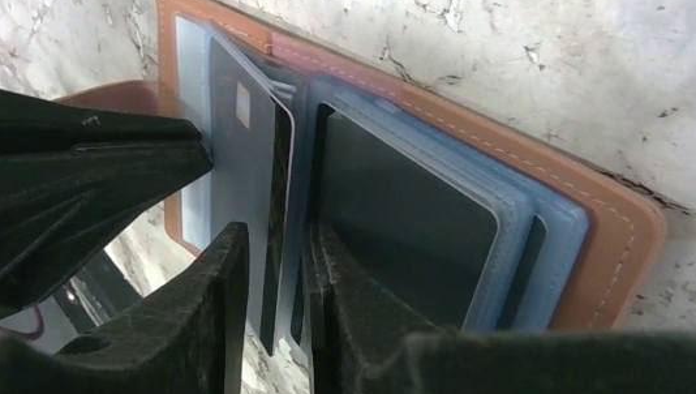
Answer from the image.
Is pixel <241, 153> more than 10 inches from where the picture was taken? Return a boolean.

False

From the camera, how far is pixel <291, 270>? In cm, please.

16.5 centimeters.

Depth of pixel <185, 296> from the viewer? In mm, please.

92 millimeters.

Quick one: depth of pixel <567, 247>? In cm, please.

10.4 centimeters.

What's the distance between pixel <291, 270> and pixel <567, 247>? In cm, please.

8.3 centimeters.

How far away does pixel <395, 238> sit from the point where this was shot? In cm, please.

13.0 centimeters.

